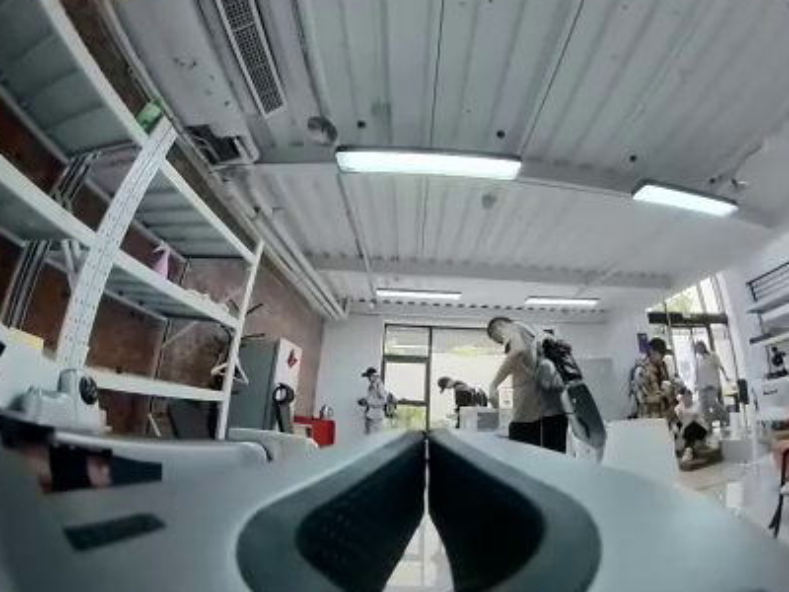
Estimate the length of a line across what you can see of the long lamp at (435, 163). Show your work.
Actual size ≈ 123.7 cm
Endpoints: (335, 159), (521, 168)
Size in pixels = √((521 − 335)² + (168 − 159)²) = 186 px
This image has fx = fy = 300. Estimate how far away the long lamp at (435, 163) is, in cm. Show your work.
Distance = focal length × actual size ÷ size in pixels = 300 × 123.7 ÷ 186 = 199.5 cm
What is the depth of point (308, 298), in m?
4.629
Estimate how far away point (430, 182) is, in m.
2.620
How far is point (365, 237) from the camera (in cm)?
355.6
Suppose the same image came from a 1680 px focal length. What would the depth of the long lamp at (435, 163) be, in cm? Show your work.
Distance = focal length × actual size ÷ size in pixels = 1680 × 123.7 ÷ 186 = 1117.3 cm
